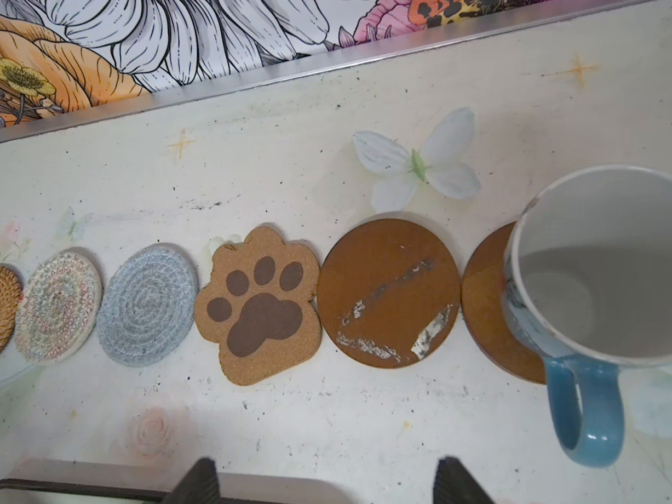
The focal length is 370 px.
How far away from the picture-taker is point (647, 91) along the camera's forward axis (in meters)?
0.296

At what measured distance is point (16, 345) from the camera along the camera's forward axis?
0.358 metres

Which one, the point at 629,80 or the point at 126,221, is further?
the point at 126,221

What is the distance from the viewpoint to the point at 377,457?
25.6cm

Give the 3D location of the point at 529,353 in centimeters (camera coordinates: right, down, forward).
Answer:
(12.8, 6.4, 24.6)

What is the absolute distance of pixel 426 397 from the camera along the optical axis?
0.261 meters

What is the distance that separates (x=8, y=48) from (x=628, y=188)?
57.7 centimetres

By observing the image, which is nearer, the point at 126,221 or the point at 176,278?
the point at 176,278

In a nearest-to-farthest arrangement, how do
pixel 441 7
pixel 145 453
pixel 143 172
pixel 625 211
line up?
pixel 625 211 < pixel 145 453 < pixel 441 7 < pixel 143 172

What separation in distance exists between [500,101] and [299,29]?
214 mm

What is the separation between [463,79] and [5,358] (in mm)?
518

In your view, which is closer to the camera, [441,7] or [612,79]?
[612,79]

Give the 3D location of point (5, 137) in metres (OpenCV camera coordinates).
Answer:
(-0.466, -0.150, 0.511)

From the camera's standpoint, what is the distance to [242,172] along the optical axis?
0.367 meters

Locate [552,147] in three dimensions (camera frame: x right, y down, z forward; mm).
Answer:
(170, -77, 299)

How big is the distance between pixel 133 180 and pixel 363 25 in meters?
0.288

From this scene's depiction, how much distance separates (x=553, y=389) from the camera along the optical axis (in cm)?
20.7

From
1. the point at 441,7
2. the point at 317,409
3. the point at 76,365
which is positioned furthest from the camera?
the point at 441,7

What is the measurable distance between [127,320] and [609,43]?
47.3cm

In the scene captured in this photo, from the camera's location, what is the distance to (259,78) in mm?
417

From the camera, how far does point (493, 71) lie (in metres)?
0.334

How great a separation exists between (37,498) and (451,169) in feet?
1.417

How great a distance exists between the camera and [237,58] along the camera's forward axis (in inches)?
16.64
